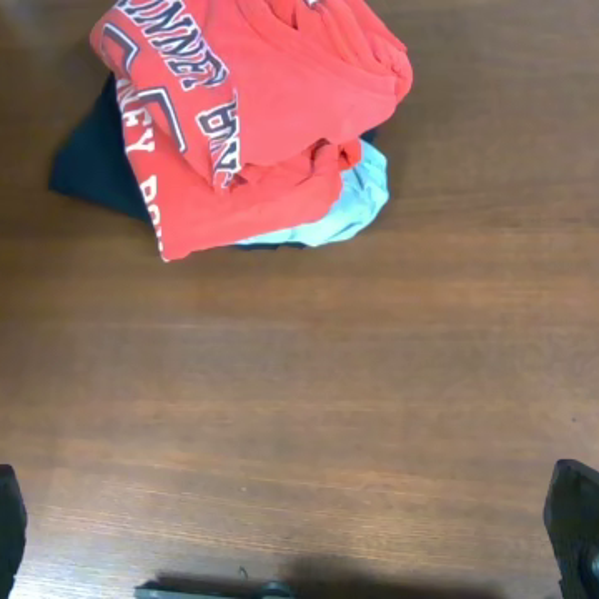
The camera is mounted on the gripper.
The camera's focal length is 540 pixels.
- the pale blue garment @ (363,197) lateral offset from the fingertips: 66 mm to the right
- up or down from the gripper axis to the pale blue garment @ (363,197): down
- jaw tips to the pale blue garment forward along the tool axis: 408 mm
